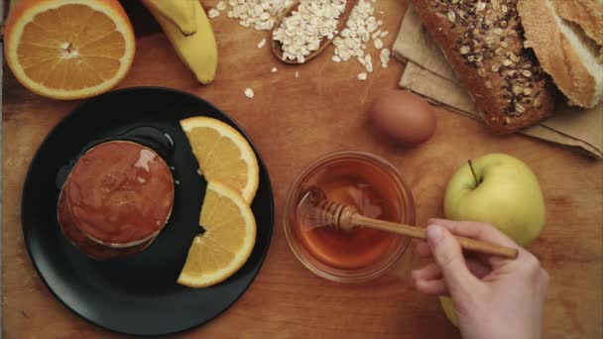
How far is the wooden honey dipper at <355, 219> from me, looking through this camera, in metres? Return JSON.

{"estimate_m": 0.641}

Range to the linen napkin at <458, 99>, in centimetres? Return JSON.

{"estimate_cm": 69.8}

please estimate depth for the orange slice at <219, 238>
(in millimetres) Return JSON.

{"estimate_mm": 665}

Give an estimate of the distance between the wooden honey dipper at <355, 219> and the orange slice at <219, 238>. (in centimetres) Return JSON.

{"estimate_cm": 11.3}

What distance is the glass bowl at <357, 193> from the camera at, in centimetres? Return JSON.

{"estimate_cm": 68.9}

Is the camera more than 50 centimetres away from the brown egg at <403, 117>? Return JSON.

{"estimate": true}

